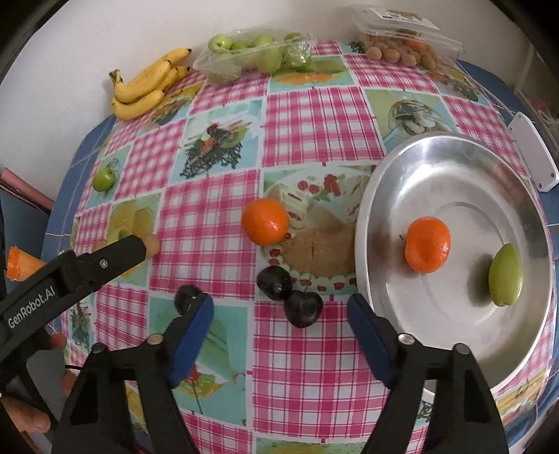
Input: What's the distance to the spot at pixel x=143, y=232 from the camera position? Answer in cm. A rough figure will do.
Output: The spot at pixel x=143, y=232 appears at a camera distance of 22 cm.
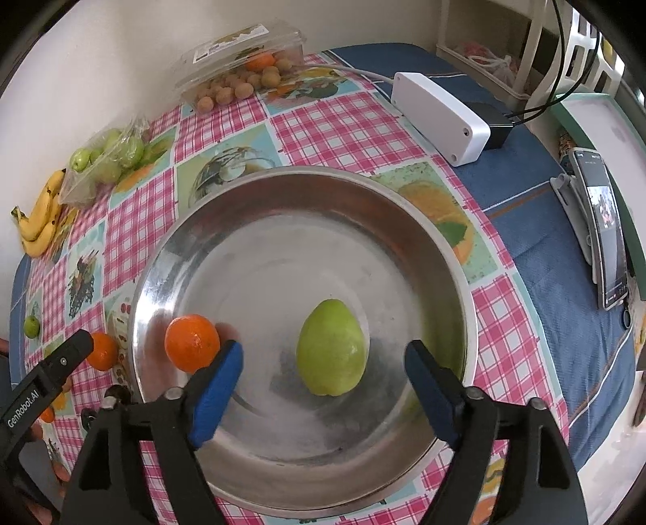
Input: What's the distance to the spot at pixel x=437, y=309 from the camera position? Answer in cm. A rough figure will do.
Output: The spot at pixel x=437, y=309 appears at a camera distance of 14 cm.
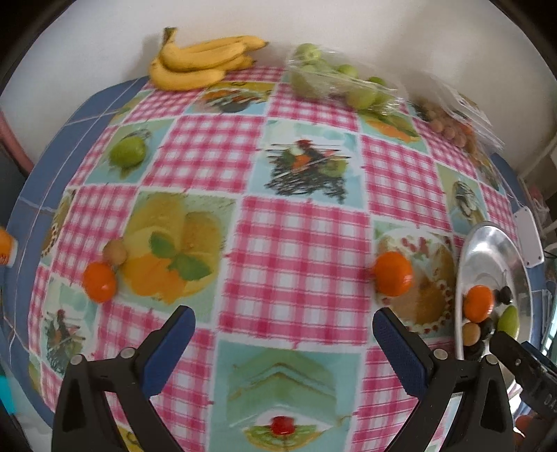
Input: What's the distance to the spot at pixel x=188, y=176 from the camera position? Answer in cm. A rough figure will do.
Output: The spot at pixel x=188, y=176 appears at a camera distance of 20 cm.
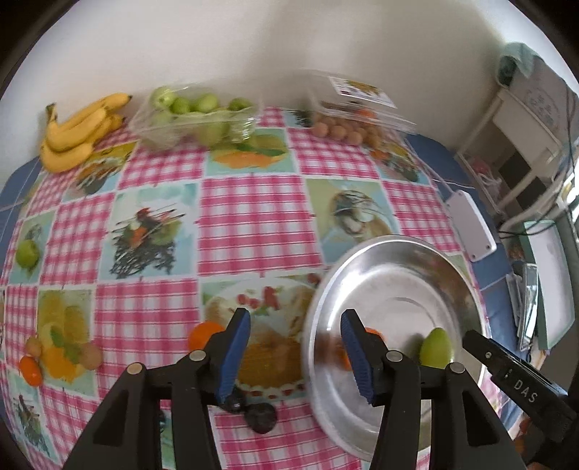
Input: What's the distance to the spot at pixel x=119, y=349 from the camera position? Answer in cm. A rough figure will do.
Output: The spot at pixel x=119, y=349 appears at a camera distance of 15 cm.
